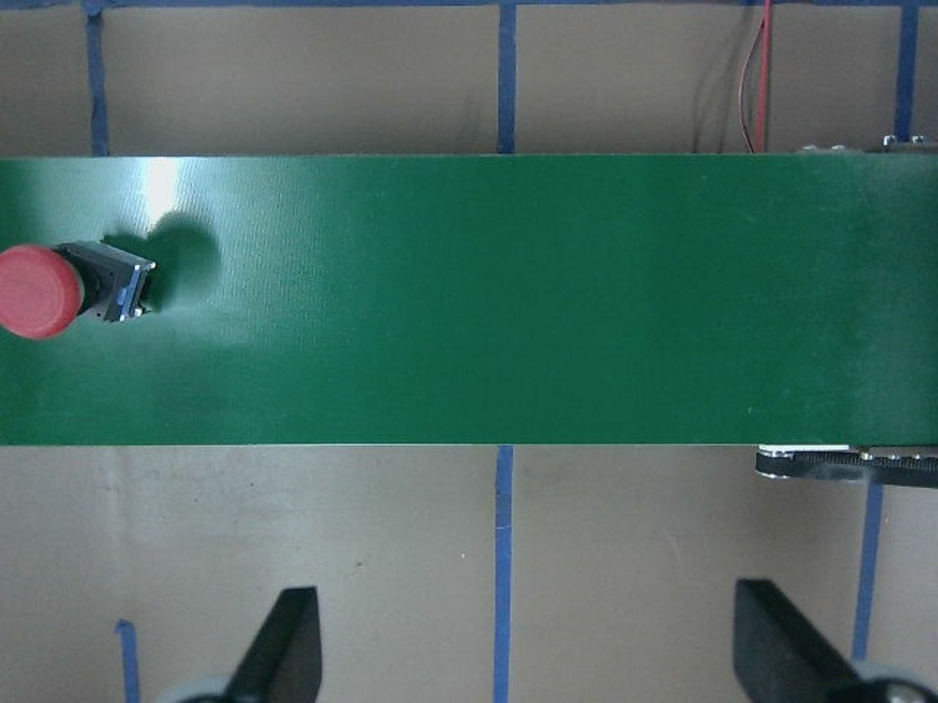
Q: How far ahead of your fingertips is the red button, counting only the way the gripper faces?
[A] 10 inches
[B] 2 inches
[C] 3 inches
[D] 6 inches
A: D
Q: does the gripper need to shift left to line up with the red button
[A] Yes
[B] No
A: A
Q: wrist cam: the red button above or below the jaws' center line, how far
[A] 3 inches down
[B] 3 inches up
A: B
